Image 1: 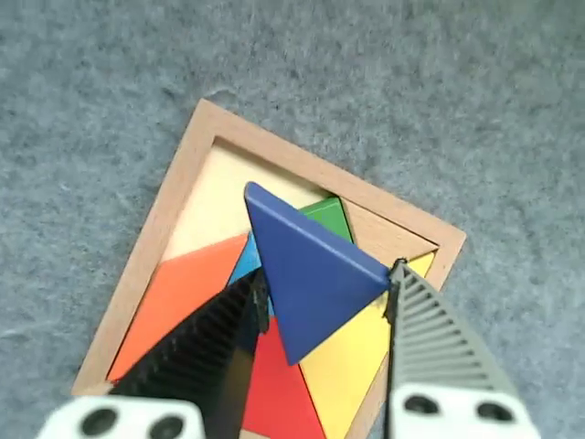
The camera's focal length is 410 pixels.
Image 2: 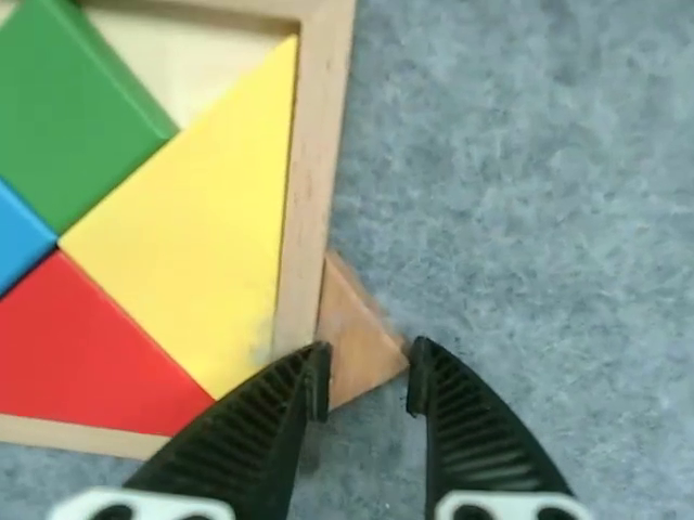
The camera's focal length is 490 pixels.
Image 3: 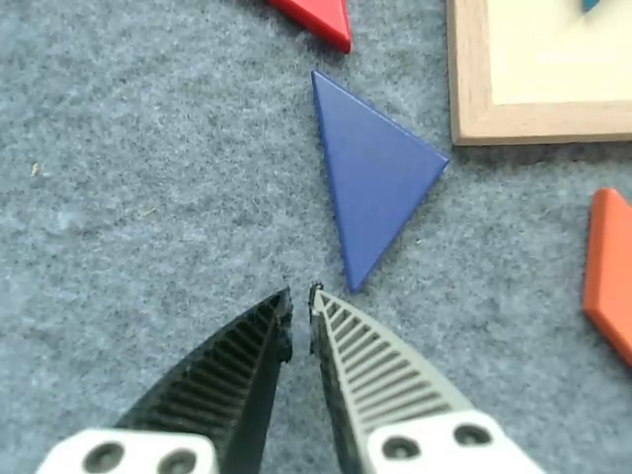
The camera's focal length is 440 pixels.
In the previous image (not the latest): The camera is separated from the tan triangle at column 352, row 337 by 12.1 cm.
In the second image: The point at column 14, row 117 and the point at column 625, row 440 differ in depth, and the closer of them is the point at column 14, row 117.
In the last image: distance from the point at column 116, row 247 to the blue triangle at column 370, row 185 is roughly 7.9 cm
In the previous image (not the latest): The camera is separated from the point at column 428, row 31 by 10.0 cm.
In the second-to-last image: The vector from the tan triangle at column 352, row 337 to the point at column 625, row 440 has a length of 8.0 cm.
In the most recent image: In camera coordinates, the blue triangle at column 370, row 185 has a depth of 12.6 cm.
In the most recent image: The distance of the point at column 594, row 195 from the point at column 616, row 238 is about 1.4 cm.
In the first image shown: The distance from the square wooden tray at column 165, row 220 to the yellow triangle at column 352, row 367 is 9.7 cm.
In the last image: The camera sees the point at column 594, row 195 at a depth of 12.8 cm.
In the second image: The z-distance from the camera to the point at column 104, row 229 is 10.7 cm.
